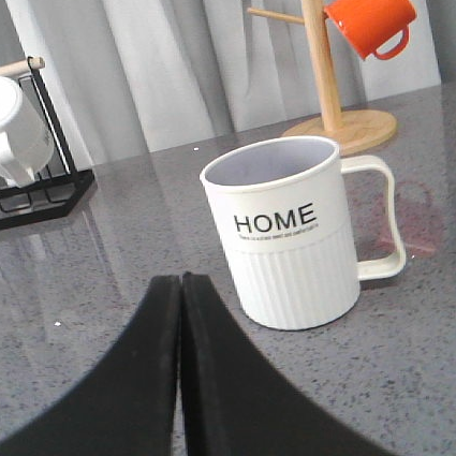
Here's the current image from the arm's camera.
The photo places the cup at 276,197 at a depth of 28.1 centimetres.
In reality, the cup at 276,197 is 10.2 centimetres wide.
